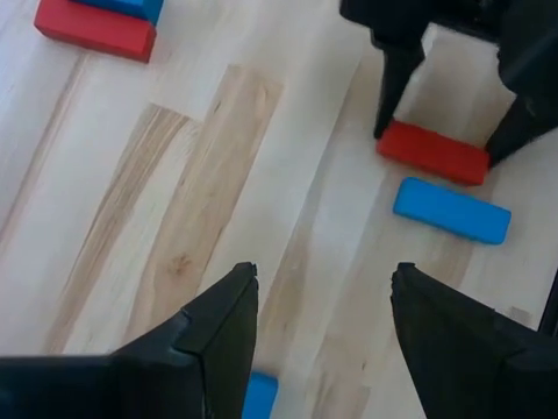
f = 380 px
Q: If the frame stays fixed, which way must the picture move to put the red block located at (410, 144) in the centre, left or right?
A: left
Q: Compared with panning left, does panning the camera right carry more or less chance of the blue block located at (429, 204) blocking the middle of the view?
A: more
Q: Moving the red block located at (410, 144) the least distance sideways to touch a side border, which border, left or right, would it touch?
A: right
Q: Suppose someone pokes the blue block located at (429, 204) so it slides right in the picture; does it go away from the centre or toward the centre of the frame?
A: away from the centre
